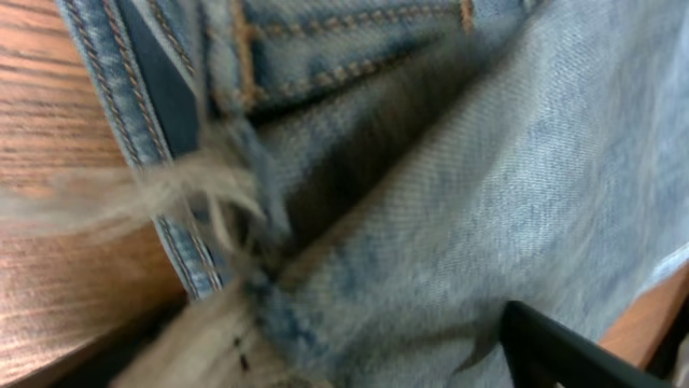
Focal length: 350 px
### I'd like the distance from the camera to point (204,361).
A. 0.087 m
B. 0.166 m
A

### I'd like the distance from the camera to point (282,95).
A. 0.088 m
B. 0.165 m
A

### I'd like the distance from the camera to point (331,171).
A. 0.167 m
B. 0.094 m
B

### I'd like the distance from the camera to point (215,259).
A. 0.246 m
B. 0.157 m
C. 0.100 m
C

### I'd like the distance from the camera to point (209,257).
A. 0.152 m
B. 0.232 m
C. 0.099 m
C

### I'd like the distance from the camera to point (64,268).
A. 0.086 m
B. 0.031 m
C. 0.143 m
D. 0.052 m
A

